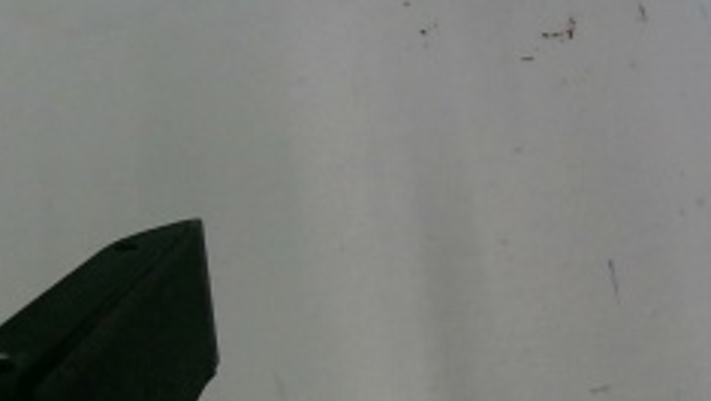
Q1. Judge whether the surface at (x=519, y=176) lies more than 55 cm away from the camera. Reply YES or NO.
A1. NO

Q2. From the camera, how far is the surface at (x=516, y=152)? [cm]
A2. approximately 24.1 cm

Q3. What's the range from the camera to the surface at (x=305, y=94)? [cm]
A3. approximately 25.2 cm

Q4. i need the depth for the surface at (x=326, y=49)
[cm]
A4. approximately 25.5 cm

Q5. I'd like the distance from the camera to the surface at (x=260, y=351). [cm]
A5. approximately 23.5 cm

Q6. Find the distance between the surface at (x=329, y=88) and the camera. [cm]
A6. approximately 25.2 cm

